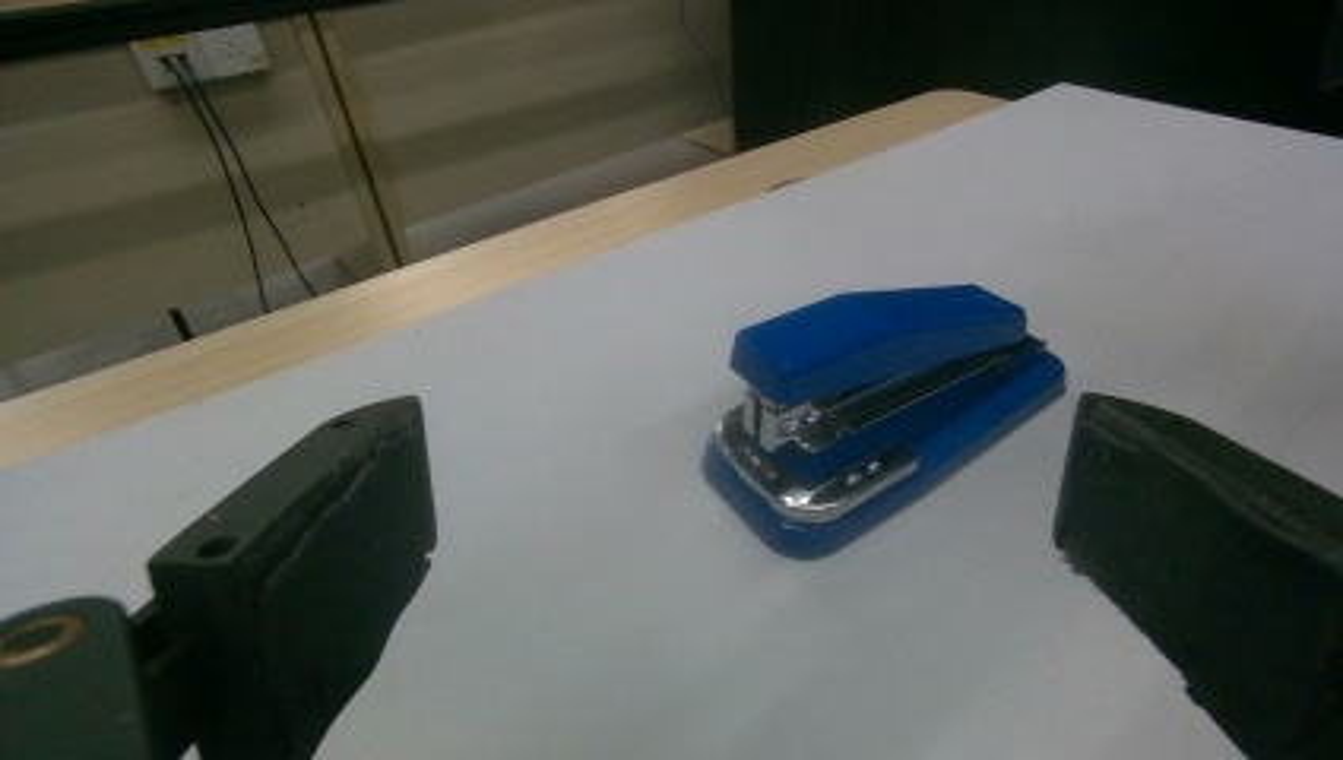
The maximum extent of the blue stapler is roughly 11.6 cm.
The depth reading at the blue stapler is 20.5 cm.
